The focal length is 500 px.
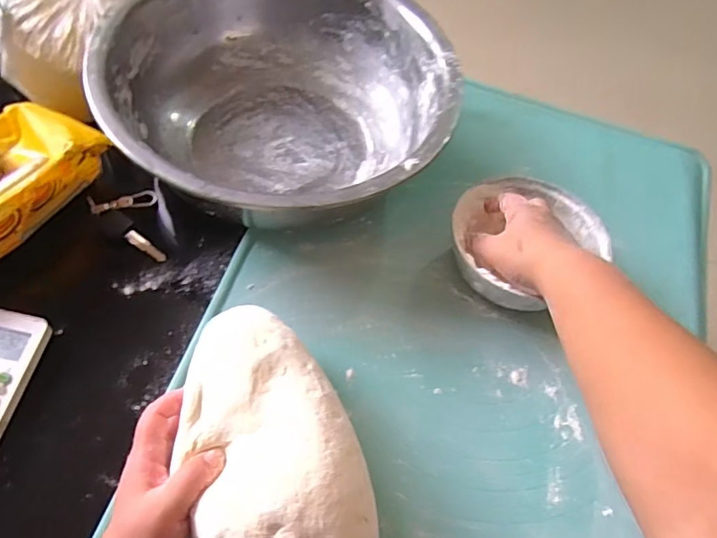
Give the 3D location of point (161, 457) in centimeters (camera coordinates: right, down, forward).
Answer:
(-13.8, 13.2, 32.6)

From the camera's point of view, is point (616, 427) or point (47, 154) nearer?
point (616, 427)

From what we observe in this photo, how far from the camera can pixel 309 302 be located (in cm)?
48.1

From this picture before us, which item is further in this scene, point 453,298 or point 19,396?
point 453,298

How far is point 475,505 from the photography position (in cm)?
40.0

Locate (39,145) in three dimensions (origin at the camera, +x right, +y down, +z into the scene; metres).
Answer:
(-0.301, -0.114, 0.471)

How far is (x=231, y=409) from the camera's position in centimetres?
32.5

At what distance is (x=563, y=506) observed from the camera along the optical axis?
0.409m

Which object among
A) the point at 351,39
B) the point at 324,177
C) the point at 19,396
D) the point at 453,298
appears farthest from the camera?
the point at 351,39

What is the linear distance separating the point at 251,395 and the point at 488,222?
0.305 metres

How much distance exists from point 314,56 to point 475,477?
0.513m

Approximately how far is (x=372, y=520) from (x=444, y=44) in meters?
0.456

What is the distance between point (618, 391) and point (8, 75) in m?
0.655

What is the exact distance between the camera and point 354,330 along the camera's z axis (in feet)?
1.551

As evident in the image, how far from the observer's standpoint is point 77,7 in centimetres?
55.9

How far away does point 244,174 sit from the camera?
0.551m

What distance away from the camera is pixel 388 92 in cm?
59.6

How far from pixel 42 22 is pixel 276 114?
0.258 metres

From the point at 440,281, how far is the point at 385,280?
0.193ft

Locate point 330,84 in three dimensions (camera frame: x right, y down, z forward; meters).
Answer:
(-0.036, -0.217, 0.639)

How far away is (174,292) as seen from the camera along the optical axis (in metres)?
0.464

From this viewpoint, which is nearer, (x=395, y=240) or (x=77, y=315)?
(x=77, y=315)

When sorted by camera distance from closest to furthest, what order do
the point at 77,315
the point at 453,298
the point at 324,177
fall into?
1. the point at 77,315
2. the point at 453,298
3. the point at 324,177
